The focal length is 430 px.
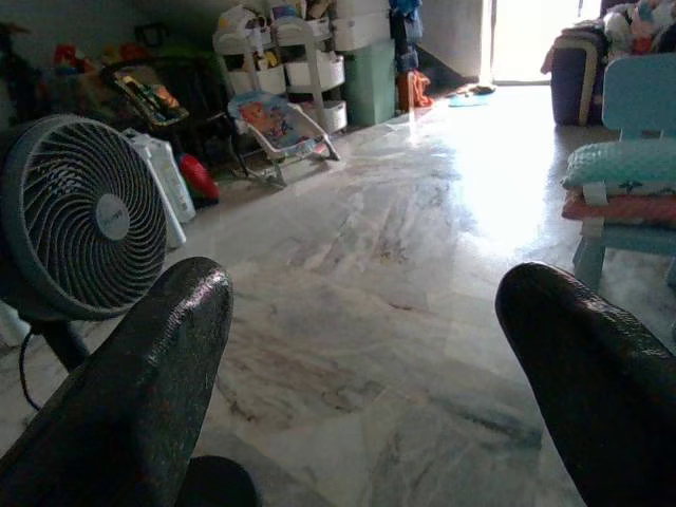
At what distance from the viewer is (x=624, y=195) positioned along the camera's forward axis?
105.1 centimetres

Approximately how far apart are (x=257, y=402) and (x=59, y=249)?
0.79m

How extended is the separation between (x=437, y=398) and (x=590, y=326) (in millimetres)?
1076

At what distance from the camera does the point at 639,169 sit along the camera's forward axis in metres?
1.02

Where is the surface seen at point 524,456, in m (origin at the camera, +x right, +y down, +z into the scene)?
(0.393, 0.440, 0.922)

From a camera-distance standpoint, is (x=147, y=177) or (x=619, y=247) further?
(x=619, y=247)

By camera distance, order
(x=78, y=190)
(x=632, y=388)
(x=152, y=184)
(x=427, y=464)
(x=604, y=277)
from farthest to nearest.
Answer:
(x=604, y=277) > (x=427, y=464) > (x=152, y=184) > (x=78, y=190) > (x=632, y=388)

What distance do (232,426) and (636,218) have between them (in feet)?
3.72

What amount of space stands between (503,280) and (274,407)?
111.4 cm

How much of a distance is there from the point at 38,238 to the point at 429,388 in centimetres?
92.4

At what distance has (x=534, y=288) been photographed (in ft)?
0.30

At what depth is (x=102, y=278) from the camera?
53.4cm

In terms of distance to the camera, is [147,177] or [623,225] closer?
[147,177]

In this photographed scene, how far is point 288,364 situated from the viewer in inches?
49.09

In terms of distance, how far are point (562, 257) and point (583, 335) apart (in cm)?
161.4

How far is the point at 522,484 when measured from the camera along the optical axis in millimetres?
876

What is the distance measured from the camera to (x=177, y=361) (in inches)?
2.78

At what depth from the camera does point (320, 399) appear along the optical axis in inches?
44.15

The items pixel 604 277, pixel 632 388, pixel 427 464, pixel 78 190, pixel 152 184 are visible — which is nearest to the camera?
pixel 632 388

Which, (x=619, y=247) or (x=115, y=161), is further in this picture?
(x=619, y=247)

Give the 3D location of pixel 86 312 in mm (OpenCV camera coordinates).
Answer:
(-305, 71, 511)

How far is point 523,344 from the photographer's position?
3.76 inches

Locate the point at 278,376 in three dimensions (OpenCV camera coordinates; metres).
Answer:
(-0.179, 0.349, 1.213)
